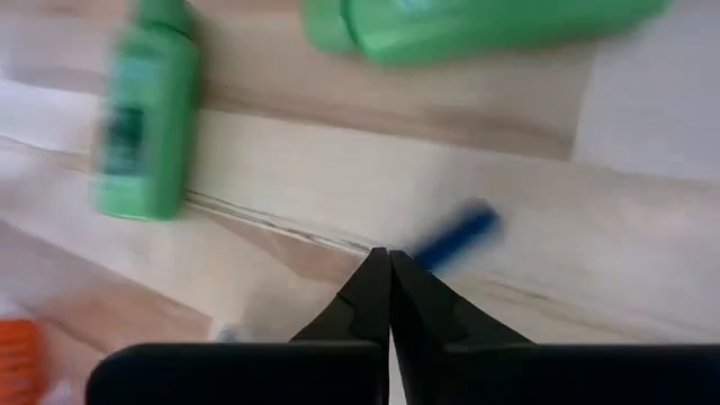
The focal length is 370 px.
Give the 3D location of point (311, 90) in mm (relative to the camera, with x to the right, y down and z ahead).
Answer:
(-17, -38, 119)

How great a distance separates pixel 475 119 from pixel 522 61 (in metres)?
0.02

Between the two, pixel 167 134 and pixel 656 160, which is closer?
pixel 656 160

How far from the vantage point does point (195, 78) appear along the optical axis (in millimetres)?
137

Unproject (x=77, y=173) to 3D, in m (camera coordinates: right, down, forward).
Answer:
(-0.141, -0.016, 0.178)

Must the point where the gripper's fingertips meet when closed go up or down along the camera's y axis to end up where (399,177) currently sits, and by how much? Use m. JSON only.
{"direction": "up", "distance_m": 0.027}

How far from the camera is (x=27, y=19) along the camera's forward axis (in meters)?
0.20

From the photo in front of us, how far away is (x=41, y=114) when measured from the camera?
194mm

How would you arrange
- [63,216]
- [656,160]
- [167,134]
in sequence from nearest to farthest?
[656,160], [167,134], [63,216]

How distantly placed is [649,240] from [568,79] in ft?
0.14

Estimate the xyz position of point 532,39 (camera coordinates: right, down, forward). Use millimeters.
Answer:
(39, -38, 83)

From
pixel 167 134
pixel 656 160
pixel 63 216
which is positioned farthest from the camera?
pixel 63 216

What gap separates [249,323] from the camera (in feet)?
0.42

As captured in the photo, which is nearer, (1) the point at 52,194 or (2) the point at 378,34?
(2) the point at 378,34

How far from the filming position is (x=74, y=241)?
17.8 centimetres

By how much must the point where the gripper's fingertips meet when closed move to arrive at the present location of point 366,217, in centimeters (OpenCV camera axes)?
(-0.9, -1.6, 0.1)

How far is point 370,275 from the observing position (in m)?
0.08

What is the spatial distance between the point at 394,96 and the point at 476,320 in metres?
0.07

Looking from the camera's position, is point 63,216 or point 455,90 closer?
point 455,90

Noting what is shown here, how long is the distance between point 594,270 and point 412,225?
0.150ft

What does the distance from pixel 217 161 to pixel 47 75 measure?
137 millimetres

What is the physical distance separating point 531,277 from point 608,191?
27mm

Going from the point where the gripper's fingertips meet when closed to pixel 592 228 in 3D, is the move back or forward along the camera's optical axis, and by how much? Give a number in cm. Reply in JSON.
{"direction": "back", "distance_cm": 2.4}

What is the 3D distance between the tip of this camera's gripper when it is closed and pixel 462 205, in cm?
2.8

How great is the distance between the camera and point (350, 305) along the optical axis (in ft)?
0.23

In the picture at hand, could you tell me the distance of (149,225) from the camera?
0.502 feet

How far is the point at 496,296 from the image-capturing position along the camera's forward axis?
9.4cm
